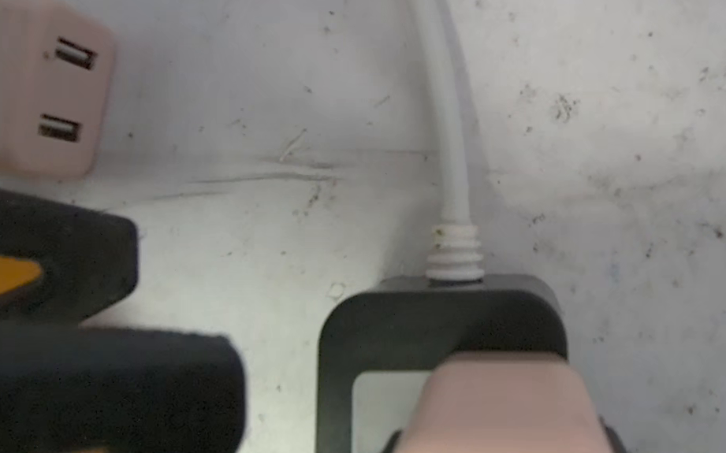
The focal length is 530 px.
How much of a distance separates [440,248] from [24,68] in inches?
4.13

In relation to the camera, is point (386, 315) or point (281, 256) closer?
point (386, 315)

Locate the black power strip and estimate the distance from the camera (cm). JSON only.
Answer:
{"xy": [381, 332], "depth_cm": 10.8}

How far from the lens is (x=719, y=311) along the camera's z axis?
0.12 m

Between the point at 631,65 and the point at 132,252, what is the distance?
12.0 centimetres

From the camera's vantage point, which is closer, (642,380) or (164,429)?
(164,429)

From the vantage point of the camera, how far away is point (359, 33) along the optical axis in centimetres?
14.4

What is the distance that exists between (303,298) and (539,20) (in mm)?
91

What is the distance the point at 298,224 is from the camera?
14.8 centimetres

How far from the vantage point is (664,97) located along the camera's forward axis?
0.12 m

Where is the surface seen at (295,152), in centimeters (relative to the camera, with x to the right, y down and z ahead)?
(-1.6, -1.9, 14.9)

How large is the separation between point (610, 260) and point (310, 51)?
0.09 m

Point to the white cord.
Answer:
[430,22]

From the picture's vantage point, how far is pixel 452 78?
135 millimetres

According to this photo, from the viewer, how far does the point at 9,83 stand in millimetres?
145

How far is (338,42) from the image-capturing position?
0.15m

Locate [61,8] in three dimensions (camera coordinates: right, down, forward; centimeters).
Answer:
(-7.1, -5.1, 14.7)

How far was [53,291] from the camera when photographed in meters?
0.12

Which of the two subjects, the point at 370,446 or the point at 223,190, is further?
the point at 223,190
